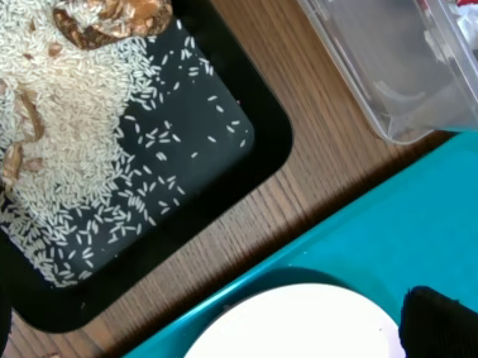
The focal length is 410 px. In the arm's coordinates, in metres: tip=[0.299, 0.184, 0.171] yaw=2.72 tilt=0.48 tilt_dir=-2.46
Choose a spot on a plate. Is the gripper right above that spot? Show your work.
Plate: at (307, 333)
Where the gripper would land: (144, 200)
Gap right in the picture ≈ 0.114 m
Gap up in the picture ≈ -0.098 m
Picture right, in the arm's axes = (cos(yaw), sin(yaw)) = (cos(2.72), sin(2.72)) = (-0.912, 0.409)
Picture up, in the arm's axes = (-sin(yaw), cos(yaw)) = (-0.409, -0.912)
Move = gap right * picture right + gap up * picture up = 0.114 * (-0.912, 0.409) + (-0.098) * (-0.409, -0.912) = (-0.064, 0.136) m
Goal = tip + move = (0.299, 0.184) + (-0.064, 0.136) = (0.235, 0.320) m
Length of the move = sqrt((-0.064)^2 + 0.136^2) = 0.150 m
Lined up (within 0.02 m)? 0.150 >= 0.02, so no
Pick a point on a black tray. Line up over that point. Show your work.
Black tray: at (233, 160)
Where the gripper would land: (144, 200)
Gap right in the picture ≈ 0.058 m
Gap up in the picture ≈ 0.026 m
Picture right, in the arm's axes = (cos(yaw), sin(yaw)) = (cos(2.72), sin(2.72)) = (-0.912, 0.409)
Picture up, in the arm's axes = (-sin(yaw), cos(yaw)) = (-0.409, -0.912)
Move = gap right * picture right + gap up * picture up = 0.058 * (-0.912, 0.409) + 0.026 * (-0.409, -0.912) = (-0.064, 0.000) m
Goal = tip + move = (0.299, 0.184) + (-0.064, 0.000) = (0.235, 0.184) m
Length of the move = sqrt((-0.064)^2 + 0.000^2) = 0.064 m
Lined up before the move (within 0.02 m)? 0.064 >= 0.02, so no
